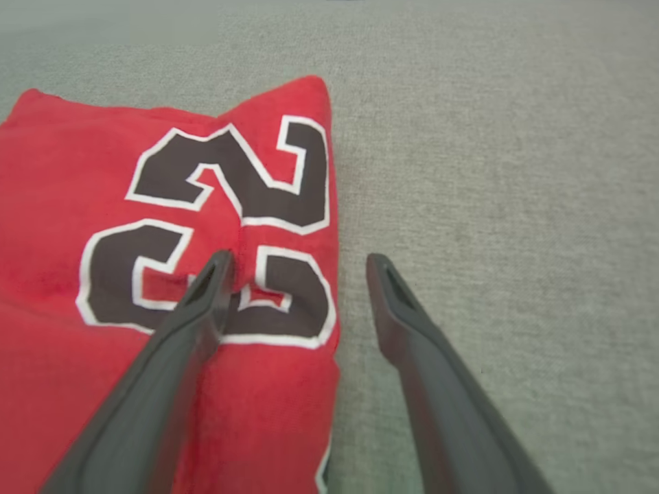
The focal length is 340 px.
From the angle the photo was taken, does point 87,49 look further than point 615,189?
Yes

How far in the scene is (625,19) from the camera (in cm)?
23.9

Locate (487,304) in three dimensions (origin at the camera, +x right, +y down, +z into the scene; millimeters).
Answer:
(52, 19, 114)

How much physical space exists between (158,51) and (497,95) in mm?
227

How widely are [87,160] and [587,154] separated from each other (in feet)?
0.697

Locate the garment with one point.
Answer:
(3, 309)

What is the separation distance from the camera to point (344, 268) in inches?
4.81

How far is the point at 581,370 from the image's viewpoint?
4.08 inches

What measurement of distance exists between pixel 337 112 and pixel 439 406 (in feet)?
0.480

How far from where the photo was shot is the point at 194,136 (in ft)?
0.442

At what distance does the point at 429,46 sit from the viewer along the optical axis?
211 mm

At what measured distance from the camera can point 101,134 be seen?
133 mm

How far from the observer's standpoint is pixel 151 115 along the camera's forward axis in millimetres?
150

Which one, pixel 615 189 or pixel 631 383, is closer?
pixel 631 383

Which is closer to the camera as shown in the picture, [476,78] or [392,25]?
[476,78]

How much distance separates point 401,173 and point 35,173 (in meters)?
0.153

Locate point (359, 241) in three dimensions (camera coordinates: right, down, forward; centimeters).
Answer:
(1.1, -0.2, 12.8)

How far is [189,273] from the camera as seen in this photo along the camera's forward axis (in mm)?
102
